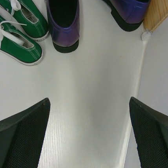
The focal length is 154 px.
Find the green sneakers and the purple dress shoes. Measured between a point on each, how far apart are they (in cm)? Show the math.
Green sneakers: at (5, 33), depth ≈ 35.1 cm
Purple dress shoes: at (63, 18), depth ≈ 37.0 cm
Gap in the image plane ≈ 13.8 cm
Depth gap = 37.0 − 35.1 = 1.9 cm
Distance = √(gap in the image plane² + depth gap²) = √(13.8² + 1.9²) = 13.9 cm
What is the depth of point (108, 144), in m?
0.398
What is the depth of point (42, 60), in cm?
41.9
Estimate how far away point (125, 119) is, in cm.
41.5
